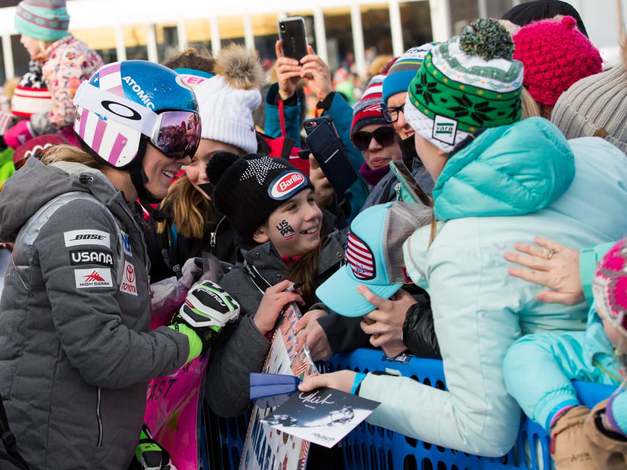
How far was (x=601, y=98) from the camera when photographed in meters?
2.67

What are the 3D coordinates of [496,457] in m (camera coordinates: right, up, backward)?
(0.52, -0.64, -2.19)

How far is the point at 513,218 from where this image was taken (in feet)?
6.87

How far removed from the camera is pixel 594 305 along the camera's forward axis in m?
1.78

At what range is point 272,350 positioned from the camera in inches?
122

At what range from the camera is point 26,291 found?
2753 millimetres

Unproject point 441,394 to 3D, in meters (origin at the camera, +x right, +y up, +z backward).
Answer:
(0.36, -0.45, -2.18)

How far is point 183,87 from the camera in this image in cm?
313

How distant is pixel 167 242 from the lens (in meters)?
4.27

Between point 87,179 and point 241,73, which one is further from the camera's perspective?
point 241,73

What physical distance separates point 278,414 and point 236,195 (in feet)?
5.01

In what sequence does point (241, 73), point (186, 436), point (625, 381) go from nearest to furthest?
1. point (625, 381)
2. point (186, 436)
3. point (241, 73)

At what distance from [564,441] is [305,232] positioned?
1.92 meters

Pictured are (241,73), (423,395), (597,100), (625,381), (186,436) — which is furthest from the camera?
(241,73)

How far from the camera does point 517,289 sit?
2029mm

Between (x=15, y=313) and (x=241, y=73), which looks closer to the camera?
(x=15, y=313)

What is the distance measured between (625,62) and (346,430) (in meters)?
1.63

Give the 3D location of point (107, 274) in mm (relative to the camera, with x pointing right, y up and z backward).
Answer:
(-712, -136, -2649)

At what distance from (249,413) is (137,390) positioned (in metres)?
0.63

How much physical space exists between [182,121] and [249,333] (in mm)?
900

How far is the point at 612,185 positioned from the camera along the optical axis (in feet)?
7.24

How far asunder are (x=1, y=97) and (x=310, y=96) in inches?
204

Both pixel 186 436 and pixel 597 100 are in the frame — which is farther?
pixel 186 436
